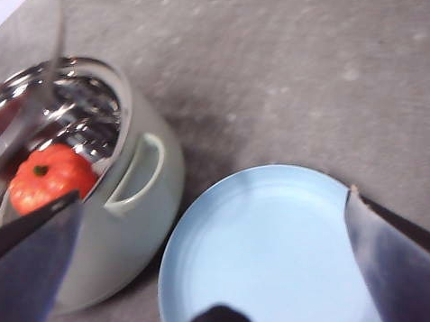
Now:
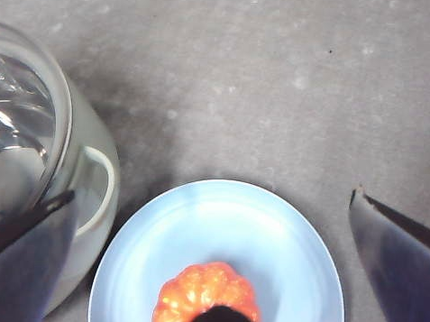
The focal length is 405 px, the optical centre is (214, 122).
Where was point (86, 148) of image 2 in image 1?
[145, 135]
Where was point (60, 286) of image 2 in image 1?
[134, 256]
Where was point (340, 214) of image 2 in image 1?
[394, 191]
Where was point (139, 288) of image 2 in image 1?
[204, 266]
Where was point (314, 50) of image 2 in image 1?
[363, 44]
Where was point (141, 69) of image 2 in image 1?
[204, 83]
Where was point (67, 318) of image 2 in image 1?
[145, 294]
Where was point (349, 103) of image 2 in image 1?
[401, 87]
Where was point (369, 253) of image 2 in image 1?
on the gripper
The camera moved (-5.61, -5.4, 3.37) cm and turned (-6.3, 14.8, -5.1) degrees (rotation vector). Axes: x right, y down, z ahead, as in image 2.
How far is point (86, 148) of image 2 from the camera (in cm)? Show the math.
In image 1: (145, 135)
Lens distortion: small
Without the rotation = (145, 135) rotated by (6.3, -14.8, 5.1) degrees = (30, 78)
Disparity in y = 78 − 148 = -70 px
Pixels from centre = 78 − 122 = -44 px
Depth = (focal length × move down − pixels from centre × move ahead) ÷ disparity = (405 × (-5.4) − (-44) × 3.37) ÷ (-70) = (-2187 − (-148.28)) ÷ (-70) = -2038.72 ÷ (-70) = 29.1 cm
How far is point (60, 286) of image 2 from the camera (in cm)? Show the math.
In image 1: (134, 256)
Lens distortion: small
Without the rotation = (134, 256) rotated by (6.3, -14.8, 5.1) degrees = (10, 205)
Disparity in y = 205 − 286 = -81 px
Pixels from centre = 205 − 122 = 83 px
Depth = (focal length × move down − pixels from centre × move ahead) ÷ disparity = (405 × (-5.4) − 83 × 3.37) ÷ (-81) = (-2187 − 279.71) ÷ (-81) = -2466.71 ÷ (-81) = 30.5 cm
